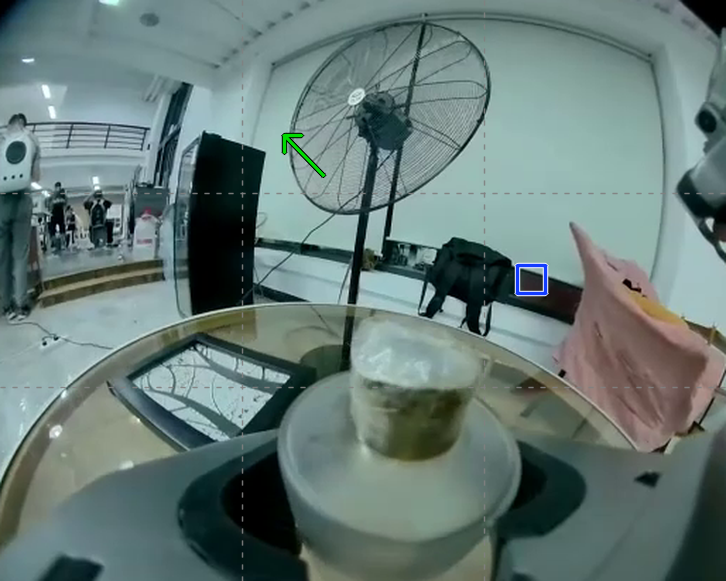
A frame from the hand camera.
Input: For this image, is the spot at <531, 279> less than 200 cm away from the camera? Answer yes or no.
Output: Yes.
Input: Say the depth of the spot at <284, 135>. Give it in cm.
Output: The spot at <284, 135> is at a depth of 189.4 cm.
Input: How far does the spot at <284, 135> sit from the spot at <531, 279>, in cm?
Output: Measured point to point, the spot at <531, 279> and the spot at <284, 135> are 248.3 cm apart.
